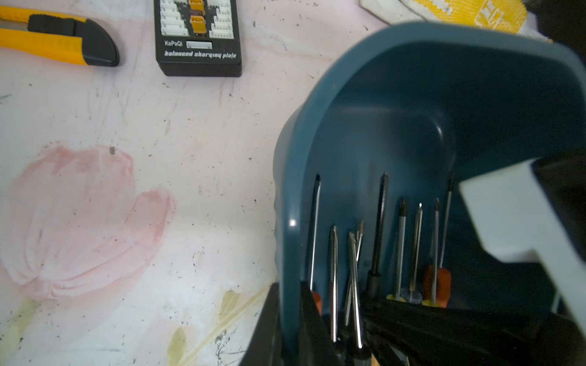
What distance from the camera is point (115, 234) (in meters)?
0.159

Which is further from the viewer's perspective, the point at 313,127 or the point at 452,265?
the point at 452,265

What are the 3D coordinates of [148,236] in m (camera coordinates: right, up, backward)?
(-0.112, -0.043, -0.163)

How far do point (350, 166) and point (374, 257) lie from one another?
0.068 meters

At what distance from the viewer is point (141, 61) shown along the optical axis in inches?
7.18

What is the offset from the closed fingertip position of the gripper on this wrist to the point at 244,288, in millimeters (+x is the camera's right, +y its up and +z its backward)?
(-38, -35, -76)

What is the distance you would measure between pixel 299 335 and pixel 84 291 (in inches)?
6.86

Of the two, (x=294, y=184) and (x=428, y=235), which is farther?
(x=428, y=235)

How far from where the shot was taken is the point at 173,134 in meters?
0.179

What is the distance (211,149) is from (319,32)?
16.8cm

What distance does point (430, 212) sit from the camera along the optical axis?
0.170 meters

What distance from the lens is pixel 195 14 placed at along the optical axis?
17.9 cm

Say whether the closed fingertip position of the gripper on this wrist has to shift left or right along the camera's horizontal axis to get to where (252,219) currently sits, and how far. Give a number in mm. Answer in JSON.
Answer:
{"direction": "left", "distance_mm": 33}

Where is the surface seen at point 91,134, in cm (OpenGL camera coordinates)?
(-16.0, 3.3, -16.6)

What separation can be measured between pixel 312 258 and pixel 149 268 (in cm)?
12.7

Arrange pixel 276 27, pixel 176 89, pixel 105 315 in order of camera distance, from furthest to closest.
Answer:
pixel 276 27 → pixel 176 89 → pixel 105 315

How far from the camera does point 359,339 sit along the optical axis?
142mm

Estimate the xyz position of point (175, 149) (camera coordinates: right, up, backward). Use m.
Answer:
(-0.098, 0.023, -0.177)

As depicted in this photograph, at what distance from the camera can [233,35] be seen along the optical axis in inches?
7.27

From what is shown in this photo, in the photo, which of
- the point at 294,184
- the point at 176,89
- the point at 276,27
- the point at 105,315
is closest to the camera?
the point at 294,184

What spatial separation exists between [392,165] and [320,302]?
0.368 feet

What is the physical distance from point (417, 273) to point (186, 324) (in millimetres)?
187

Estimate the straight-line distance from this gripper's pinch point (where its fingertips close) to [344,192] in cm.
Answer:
8.5

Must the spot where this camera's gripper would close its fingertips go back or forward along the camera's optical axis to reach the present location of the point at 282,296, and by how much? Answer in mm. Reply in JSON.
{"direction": "back", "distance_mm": 26}

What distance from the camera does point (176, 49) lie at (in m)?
0.172

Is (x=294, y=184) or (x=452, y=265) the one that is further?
(x=452, y=265)

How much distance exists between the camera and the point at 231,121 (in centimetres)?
19.0
